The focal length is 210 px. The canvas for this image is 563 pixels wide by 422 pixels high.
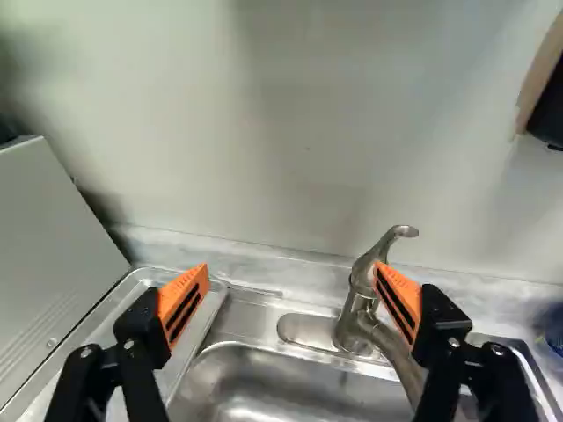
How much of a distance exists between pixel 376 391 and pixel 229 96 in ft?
1.678

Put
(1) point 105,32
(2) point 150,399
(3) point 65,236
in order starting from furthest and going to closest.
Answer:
(3) point 65,236
(1) point 105,32
(2) point 150,399

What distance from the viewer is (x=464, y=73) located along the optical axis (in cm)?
21.3

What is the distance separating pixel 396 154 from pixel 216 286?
1.330 ft

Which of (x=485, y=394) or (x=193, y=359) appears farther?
(x=193, y=359)

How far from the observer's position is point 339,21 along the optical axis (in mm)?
209

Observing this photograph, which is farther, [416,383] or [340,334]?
[340,334]

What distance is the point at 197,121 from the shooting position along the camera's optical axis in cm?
30.1

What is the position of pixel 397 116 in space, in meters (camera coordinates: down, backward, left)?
(-0.124, -0.250, -0.128)

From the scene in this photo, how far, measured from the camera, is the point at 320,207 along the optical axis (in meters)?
0.349

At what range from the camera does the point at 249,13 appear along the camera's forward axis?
8.60 inches

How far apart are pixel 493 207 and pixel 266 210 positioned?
13.42 inches

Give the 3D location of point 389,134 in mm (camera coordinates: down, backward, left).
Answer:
(-108, -263, -125)

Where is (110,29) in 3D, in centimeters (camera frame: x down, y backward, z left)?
(-23.8, -24.9, 22.5)

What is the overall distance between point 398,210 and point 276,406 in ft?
1.532

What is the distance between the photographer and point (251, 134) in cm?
29.8

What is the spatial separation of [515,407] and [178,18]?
40.2 centimetres

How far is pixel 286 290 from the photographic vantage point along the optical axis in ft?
1.479

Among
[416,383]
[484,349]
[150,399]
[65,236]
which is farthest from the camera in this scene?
[65,236]

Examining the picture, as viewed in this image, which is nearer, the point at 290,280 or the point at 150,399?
the point at 150,399

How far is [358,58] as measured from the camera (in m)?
0.224

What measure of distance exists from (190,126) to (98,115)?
16.1 centimetres

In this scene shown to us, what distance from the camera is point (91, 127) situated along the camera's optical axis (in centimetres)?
34.1
